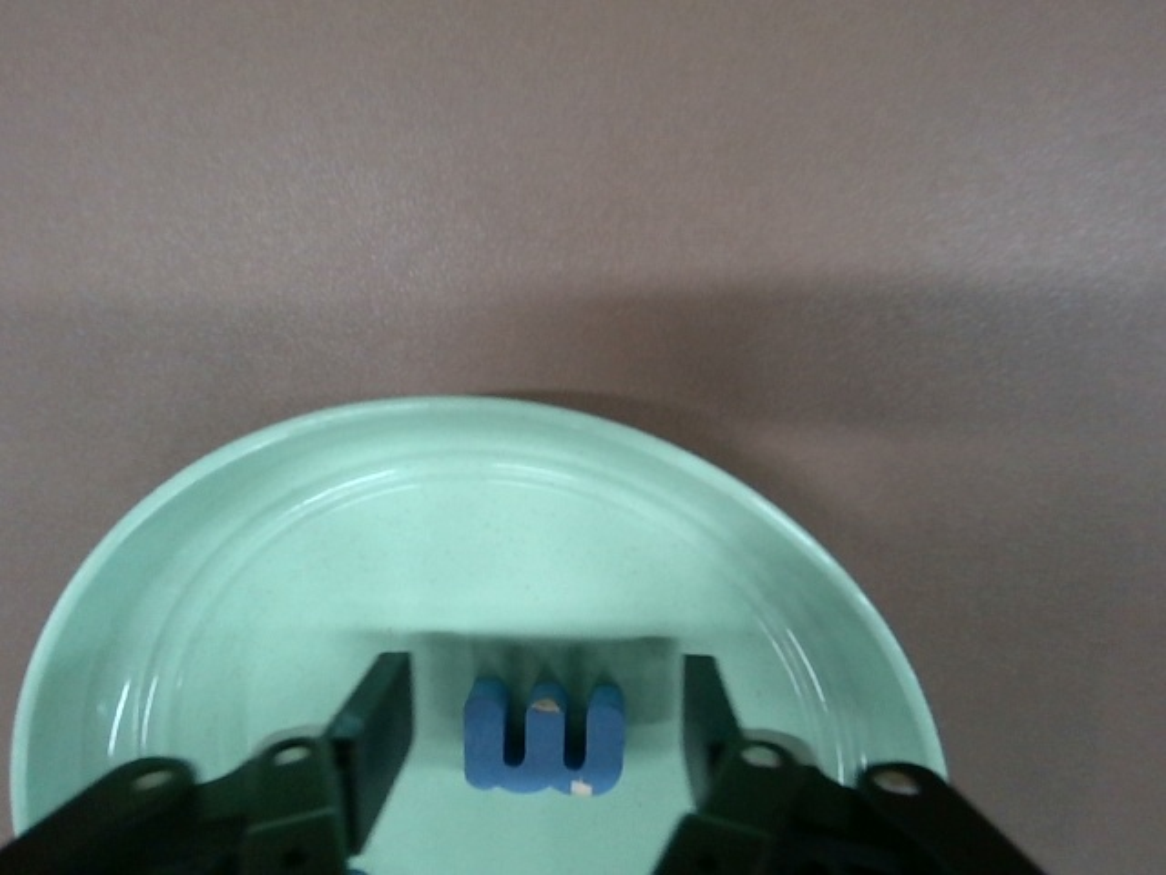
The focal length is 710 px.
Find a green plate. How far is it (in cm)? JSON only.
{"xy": [274, 547], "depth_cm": 15.9}
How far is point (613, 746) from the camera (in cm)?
15.5
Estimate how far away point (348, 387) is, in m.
0.157
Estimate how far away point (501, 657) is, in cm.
16.3
